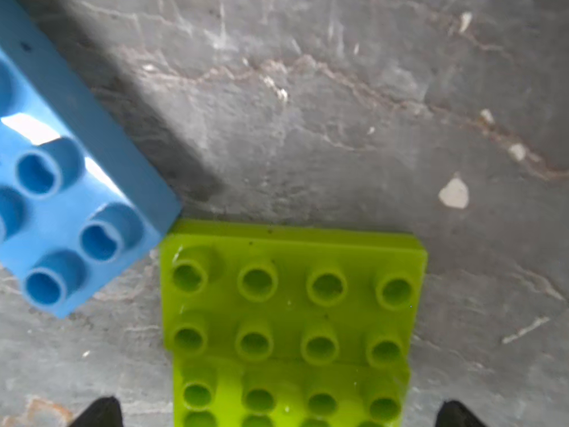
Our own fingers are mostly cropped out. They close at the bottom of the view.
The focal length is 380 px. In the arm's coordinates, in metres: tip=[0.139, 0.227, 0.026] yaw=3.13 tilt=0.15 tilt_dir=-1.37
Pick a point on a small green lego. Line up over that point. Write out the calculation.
Small green lego: pixel (290, 306)
Going straight down, the gripper lands at: (277, 402)
Gap right in the image ≈ 0.004 m
Gap up in the image ≈ 0.026 m
Image right, in the arm's axes = (cos(yaw), sin(yaw)) = (cos(3.13), sin(3.13)) = (-1.000, 0.012)
Image up, in the arm's axes = (-sin(yaw), cos(yaw)) = (-0.012, -1.000)
Move = gap right · image right + gap up · image up = 0.004 · (-1.000, 0.012) + 0.026 · (-0.012, -1.000) = (-0.004, -0.026) m
New position = tip + move = (0.139, 0.227) + (-0.004, -0.026) = (0.135, 0.201) m
Distance to move = √((-0.004)² + (-0.026)²) = 0.026 m
Lined up to begin with (within 0.02 m)? 0.026 ≥ 0.02, so no
